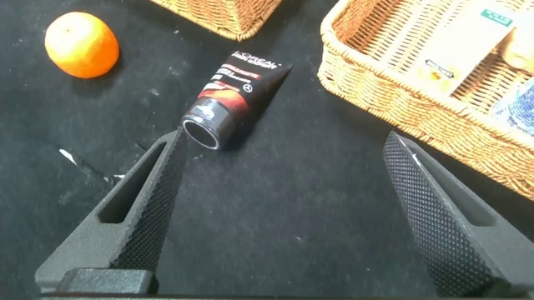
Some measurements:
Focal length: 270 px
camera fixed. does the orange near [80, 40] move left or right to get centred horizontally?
right

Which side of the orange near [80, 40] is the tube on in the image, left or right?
right

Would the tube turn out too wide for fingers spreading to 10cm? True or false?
false

